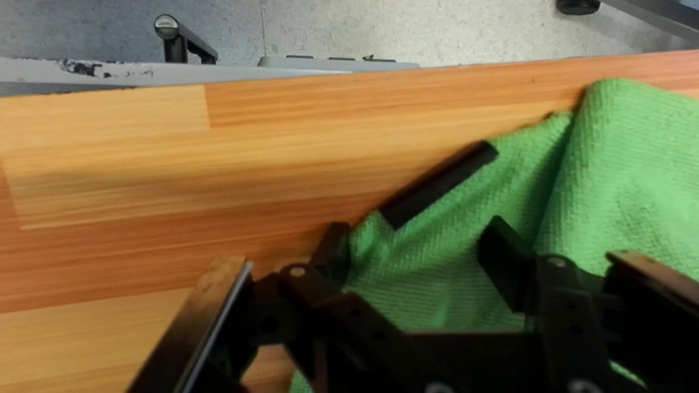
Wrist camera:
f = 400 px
1. Tell me the distance from the camera to the point at x=173, y=332. I need it in cm. Just the number.
9.4
2. What is the depth value of the point at x=99, y=212 (cm)? Just the number.
15.5
3. Which object lies further away from the lens, the point at x=389, y=240 or the point at x=231, y=51?
point at x=231, y=51
4. Based on this photo, what's the distance between the point at x=99, y=212 and the point at x=410, y=262 (cm)? Just the number.
12.3
5. The point at x=114, y=220 — depth (cm)? Just the number.
15.7
6. If I drew a straight line from the point at x=389, y=240 to the point at x=114, y=220, how long would it be (cm)? Just the number.
10.9
